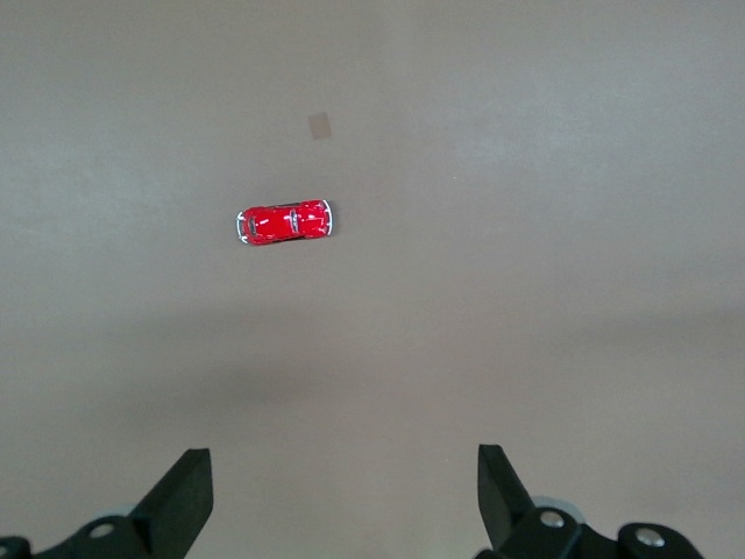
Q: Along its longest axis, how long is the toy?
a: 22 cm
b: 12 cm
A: b
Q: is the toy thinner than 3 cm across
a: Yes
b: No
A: b
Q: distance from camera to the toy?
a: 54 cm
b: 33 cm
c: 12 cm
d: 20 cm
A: a
